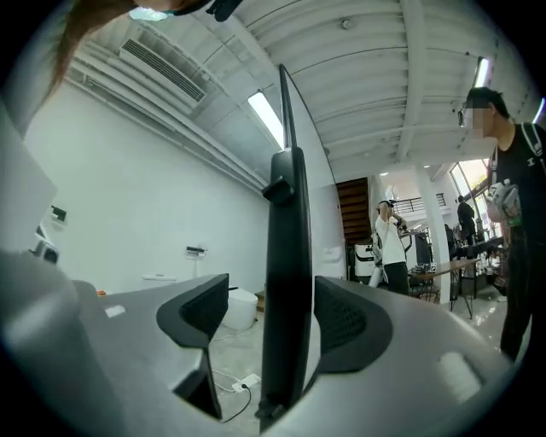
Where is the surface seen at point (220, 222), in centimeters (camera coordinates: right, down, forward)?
(-81.5, 11.8, 200.1)

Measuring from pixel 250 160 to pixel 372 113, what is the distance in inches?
84.65

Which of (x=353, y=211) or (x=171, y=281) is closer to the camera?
(x=171, y=281)

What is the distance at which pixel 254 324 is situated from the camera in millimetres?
1404

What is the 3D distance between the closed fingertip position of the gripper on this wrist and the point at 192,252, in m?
1.801

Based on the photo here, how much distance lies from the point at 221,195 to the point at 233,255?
104.2 cm

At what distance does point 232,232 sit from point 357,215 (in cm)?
334.3

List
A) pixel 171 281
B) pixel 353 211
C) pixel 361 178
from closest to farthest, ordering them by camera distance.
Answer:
pixel 171 281 < pixel 361 178 < pixel 353 211

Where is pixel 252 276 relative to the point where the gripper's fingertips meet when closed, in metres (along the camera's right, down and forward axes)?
(-0.348, 1.180, 2.291)

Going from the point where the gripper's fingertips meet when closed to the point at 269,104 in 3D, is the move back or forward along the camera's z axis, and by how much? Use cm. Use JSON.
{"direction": "forward", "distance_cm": 97.3}

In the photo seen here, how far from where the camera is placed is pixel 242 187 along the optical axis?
8.520ft

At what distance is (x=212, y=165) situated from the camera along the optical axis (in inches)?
74.85

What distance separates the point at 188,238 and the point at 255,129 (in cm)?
181.3

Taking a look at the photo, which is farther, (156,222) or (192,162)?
(192,162)

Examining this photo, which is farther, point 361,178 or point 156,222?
point 361,178

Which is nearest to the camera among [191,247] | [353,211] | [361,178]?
[191,247]

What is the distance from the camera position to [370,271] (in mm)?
2102

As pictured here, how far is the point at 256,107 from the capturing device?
110.9 centimetres

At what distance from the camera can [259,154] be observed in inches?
86.47

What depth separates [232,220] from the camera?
222.5cm

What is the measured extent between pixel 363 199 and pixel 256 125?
3.008 m

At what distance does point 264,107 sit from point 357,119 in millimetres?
1357

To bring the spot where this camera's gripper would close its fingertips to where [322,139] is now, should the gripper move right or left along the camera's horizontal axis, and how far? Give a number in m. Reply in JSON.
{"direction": "right", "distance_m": 0.824}

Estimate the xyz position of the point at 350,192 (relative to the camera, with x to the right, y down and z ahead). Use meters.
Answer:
(1.969, -0.560, 2.868)

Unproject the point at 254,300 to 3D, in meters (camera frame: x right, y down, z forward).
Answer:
(-0.204, 1.077, 1.448)

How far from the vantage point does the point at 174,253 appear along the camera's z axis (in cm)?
131.6

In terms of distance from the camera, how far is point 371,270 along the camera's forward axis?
2.109 metres
